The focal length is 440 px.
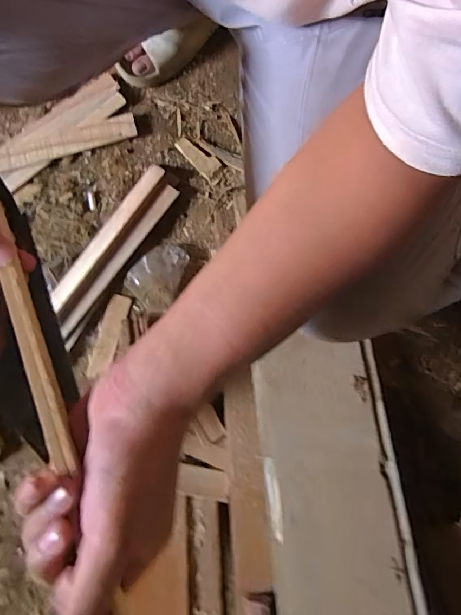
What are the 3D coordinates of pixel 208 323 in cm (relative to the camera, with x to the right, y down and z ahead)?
(-1.4, 0.5, 29.0)

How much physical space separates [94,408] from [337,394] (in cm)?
28.9

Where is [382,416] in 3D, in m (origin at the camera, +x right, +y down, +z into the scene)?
(0.161, 0.104, 0.494)

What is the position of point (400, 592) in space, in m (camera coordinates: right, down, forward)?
(0.157, 0.247, 0.472)

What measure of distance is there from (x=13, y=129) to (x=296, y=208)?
1.989ft

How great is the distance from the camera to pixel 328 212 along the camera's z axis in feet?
0.896

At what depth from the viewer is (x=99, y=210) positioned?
26.91 inches

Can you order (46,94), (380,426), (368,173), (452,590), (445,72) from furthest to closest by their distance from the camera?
(452,590) > (380,426) > (46,94) > (368,173) > (445,72)

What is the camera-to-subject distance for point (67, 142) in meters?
0.661

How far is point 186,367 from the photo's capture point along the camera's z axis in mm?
289

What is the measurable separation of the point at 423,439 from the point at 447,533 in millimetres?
108

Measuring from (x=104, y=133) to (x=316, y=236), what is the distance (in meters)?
0.518

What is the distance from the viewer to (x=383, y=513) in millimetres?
484

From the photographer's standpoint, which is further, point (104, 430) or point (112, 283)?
point (112, 283)

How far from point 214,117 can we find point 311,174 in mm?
461

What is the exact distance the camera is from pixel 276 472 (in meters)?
0.501

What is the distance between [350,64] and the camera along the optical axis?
1.034ft

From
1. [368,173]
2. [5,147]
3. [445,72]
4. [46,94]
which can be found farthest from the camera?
[5,147]

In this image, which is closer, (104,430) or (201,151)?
(104,430)

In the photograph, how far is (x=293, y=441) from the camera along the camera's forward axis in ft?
1.655

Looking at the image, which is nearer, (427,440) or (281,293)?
(281,293)

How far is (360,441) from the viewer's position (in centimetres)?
49.6

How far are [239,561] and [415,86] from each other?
0.532m
